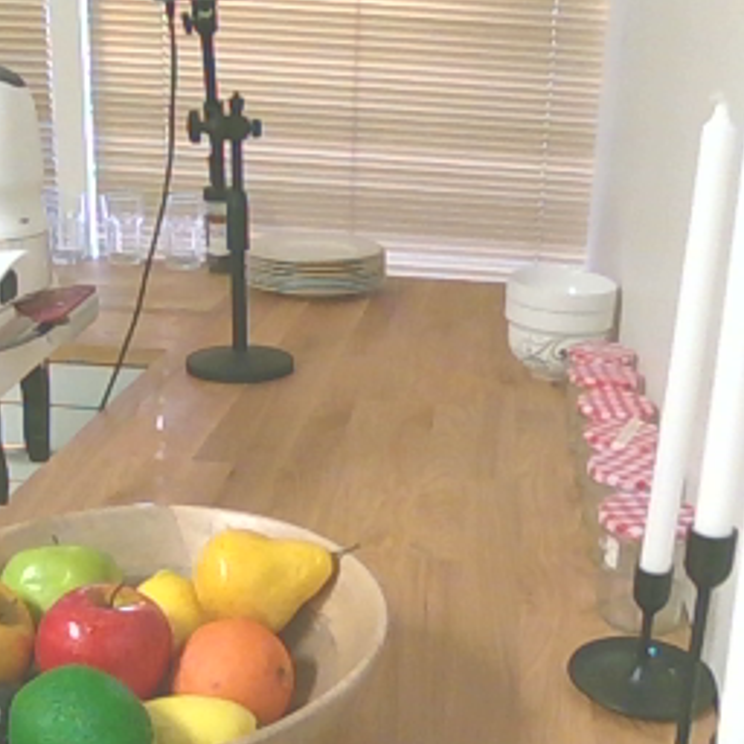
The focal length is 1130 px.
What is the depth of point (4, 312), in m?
0.880
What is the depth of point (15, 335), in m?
0.929
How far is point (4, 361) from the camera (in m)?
0.909
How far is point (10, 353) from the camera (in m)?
0.919
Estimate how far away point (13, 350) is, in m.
0.924
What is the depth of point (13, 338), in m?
0.923
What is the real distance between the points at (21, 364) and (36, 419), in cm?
8.8
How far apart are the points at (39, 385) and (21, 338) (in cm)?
7.4
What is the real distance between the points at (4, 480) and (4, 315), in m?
0.147
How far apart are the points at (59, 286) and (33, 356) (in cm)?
8.1
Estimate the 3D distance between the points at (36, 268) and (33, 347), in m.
0.088
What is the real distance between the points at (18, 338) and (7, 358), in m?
0.027
